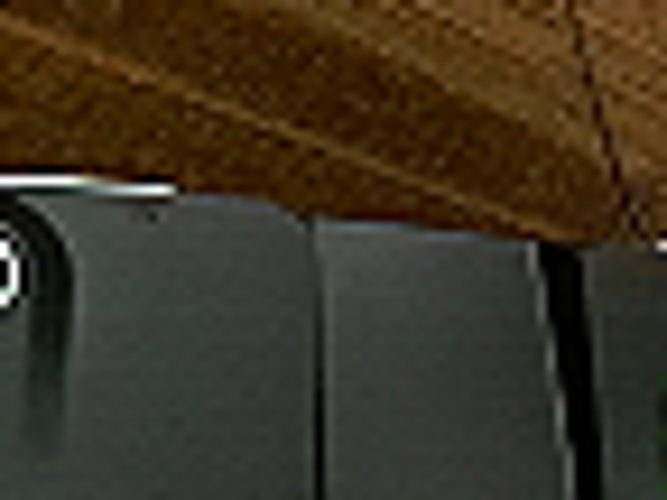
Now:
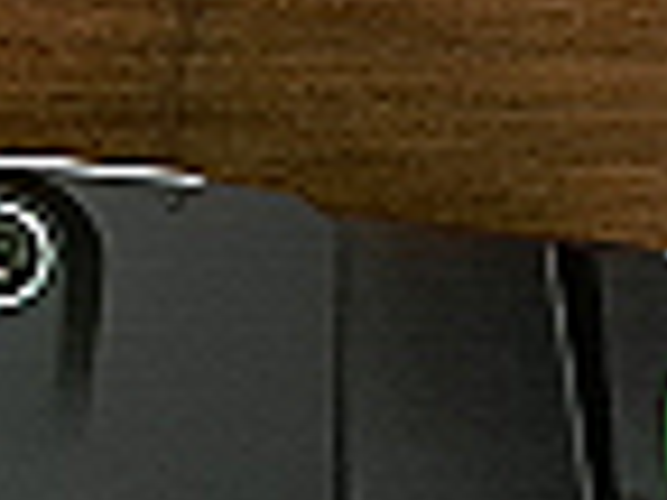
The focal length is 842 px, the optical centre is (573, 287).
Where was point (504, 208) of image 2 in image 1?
hidden
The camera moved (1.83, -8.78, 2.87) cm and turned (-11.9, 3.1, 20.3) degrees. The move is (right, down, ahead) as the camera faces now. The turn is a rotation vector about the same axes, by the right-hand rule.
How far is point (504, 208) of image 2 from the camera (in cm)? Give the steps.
Match in image 1: hidden, so can't triangulate
Depth ≈ 90.2 cm
